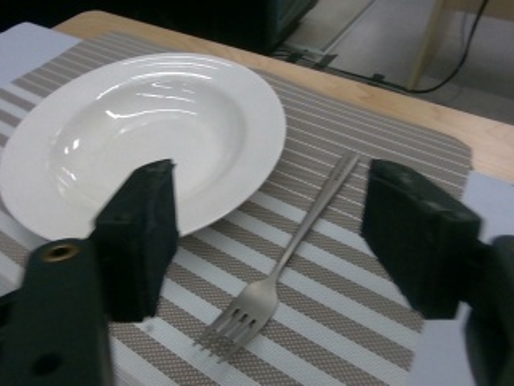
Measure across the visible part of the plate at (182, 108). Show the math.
Actual span ≈ 20.9 cm
Edge pixels: (4, 150), (283, 139)
Span in the image = √((283 − 4)² + (150 − 139)²) = 279 px
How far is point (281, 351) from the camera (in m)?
0.19
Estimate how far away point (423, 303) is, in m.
0.08
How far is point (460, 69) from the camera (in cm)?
157.6
